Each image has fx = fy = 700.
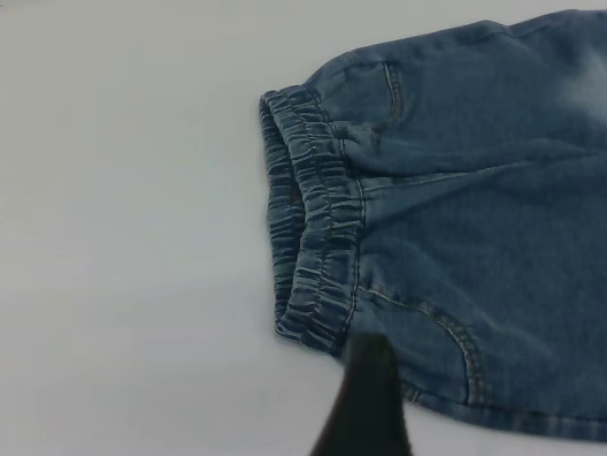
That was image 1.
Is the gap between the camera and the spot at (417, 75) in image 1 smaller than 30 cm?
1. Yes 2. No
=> 2. No
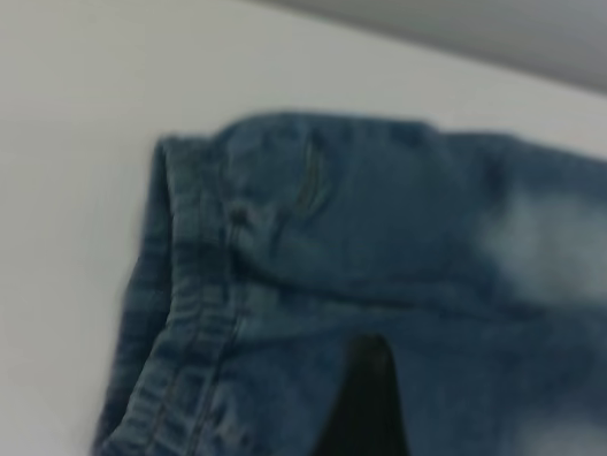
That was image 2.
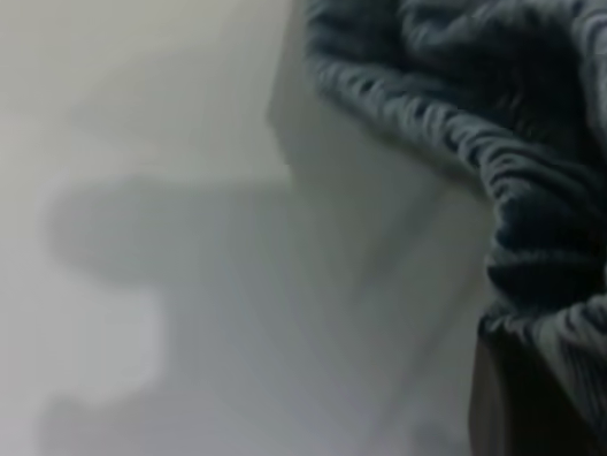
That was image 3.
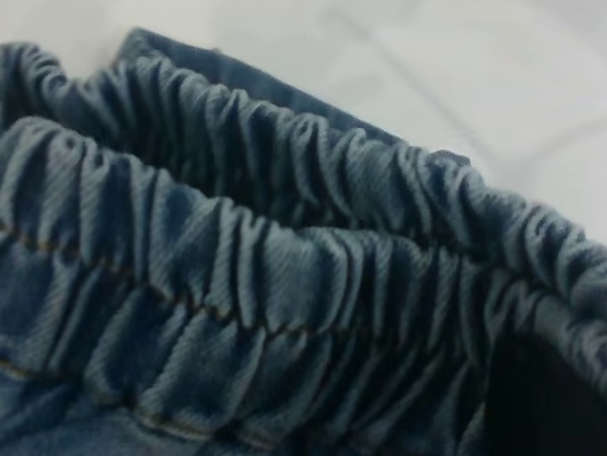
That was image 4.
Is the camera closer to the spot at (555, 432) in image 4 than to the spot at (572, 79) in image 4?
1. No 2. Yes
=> 2. Yes
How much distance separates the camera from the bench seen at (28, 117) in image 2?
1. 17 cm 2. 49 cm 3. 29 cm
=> 2. 49 cm
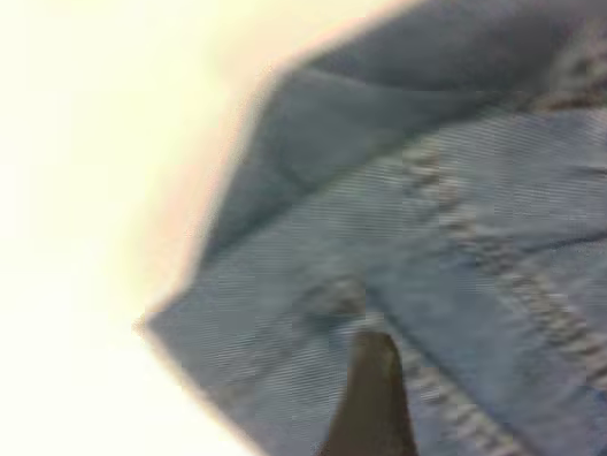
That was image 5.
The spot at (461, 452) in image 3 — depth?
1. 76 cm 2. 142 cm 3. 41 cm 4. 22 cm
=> 4. 22 cm
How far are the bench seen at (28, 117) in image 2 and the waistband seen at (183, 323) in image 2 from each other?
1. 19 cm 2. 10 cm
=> 1. 19 cm
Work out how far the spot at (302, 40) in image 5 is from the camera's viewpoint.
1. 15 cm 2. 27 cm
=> 2. 27 cm
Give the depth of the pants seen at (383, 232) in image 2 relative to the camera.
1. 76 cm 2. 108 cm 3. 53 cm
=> 3. 53 cm
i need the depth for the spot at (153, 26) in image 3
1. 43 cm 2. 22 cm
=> 2. 22 cm
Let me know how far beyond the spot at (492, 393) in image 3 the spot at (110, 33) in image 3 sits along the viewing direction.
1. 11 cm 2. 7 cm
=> 1. 11 cm
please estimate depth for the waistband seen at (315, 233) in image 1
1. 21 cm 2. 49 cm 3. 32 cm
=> 2. 49 cm
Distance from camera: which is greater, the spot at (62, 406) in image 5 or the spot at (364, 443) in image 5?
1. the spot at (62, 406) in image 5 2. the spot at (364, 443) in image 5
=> 1. the spot at (62, 406) in image 5
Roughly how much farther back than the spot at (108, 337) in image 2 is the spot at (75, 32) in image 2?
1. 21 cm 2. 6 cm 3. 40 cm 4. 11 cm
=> 4. 11 cm
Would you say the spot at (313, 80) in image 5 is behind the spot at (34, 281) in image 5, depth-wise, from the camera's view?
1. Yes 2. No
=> 2. No
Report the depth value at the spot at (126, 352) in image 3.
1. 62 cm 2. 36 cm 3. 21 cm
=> 3. 21 cm
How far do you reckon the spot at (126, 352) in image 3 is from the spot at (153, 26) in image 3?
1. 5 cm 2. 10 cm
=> 2. 10 cm
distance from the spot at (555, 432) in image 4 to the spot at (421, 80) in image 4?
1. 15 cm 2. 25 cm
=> 2. 25 cm
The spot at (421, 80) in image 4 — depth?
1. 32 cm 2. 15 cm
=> 1. 32 cm
